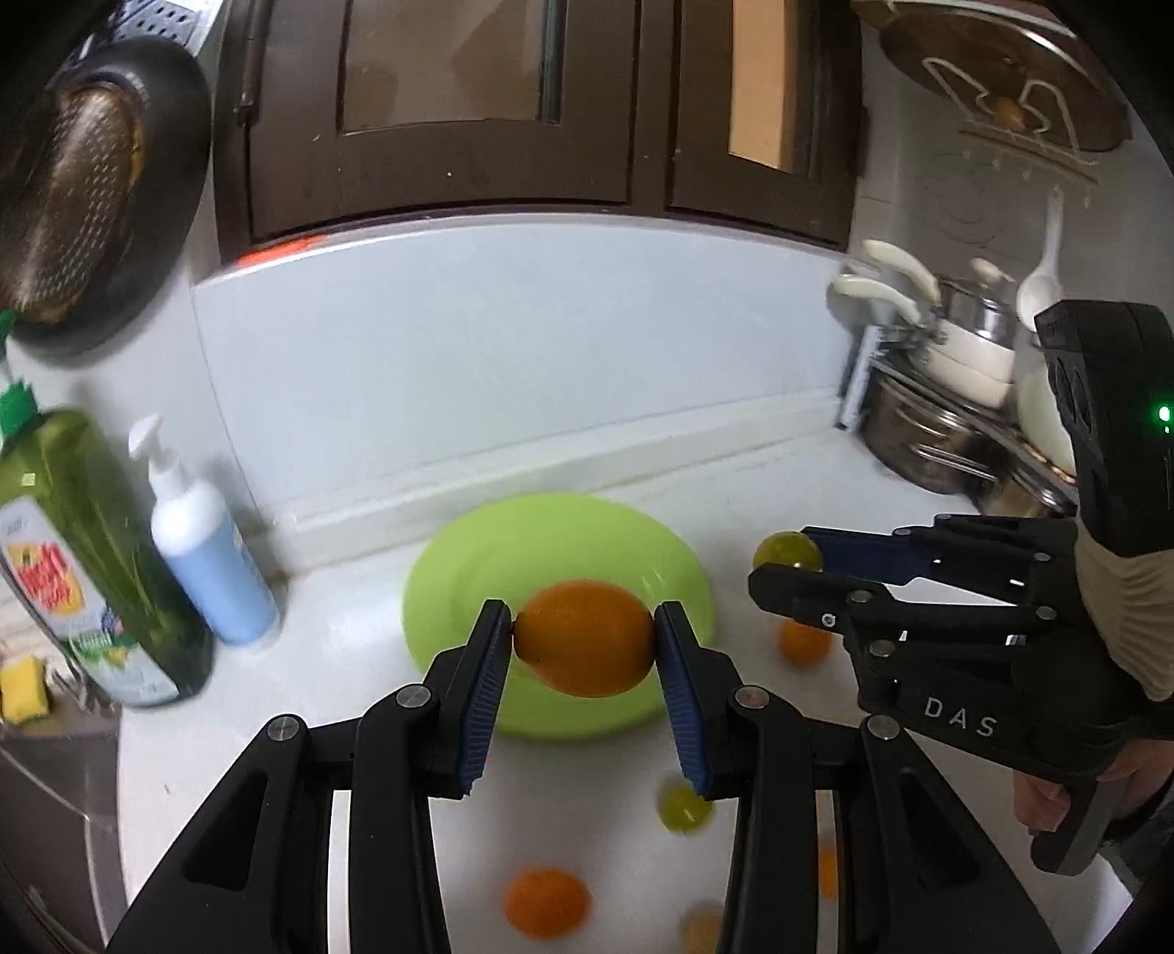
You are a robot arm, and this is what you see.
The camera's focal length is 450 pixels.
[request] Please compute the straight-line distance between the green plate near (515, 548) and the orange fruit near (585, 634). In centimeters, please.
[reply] roughly 26.4 cm
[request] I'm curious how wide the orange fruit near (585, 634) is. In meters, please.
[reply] roughly 0.036 m
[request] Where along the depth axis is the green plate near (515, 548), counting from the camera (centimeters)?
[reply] roughly 36.3 cm
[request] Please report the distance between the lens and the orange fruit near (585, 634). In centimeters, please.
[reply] roughly 10.5 cm
